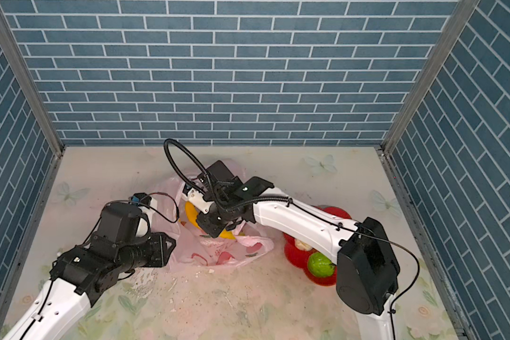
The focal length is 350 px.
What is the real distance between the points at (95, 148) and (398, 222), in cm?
104.4
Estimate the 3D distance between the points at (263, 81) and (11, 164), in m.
0.776
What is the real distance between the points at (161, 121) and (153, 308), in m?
0.609
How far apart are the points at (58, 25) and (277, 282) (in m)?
0.904
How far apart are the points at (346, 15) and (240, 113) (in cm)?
41.3
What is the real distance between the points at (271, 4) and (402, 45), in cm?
40.8
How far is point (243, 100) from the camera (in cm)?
111.5
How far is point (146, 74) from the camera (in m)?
1.046
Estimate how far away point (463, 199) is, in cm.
90.4
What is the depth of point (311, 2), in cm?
88.3
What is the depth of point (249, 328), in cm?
84.2
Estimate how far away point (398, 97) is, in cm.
111.6
